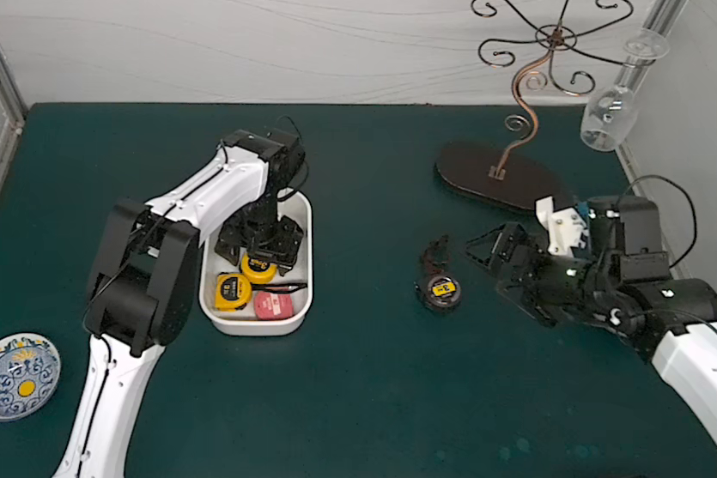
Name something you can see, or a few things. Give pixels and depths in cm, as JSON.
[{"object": "purple black round tape measure", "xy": [444, 289], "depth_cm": 94.4}, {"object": "copper hook stand dark base", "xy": [511, 172], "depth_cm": 110.9}, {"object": "blue yellow patterned bowl", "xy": [20, 372], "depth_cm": 88.5}, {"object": "clear wine glass", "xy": [607, 115], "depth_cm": 90.5}]
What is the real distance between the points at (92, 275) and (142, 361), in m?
0.098
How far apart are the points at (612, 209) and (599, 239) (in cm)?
3.5
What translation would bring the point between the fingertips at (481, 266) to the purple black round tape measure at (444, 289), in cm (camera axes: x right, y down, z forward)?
-1.4, 5.7, 13.8
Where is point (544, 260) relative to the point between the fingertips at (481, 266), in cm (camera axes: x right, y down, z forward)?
4.4, -2.2, -9.3
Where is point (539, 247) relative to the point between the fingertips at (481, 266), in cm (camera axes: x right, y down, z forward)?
3.8, -3.7, -9.5
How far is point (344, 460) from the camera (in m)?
0.824
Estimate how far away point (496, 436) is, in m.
0.850
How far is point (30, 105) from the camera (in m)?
1.242
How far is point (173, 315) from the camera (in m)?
0.600
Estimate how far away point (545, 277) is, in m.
0.699
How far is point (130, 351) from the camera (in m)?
0.612
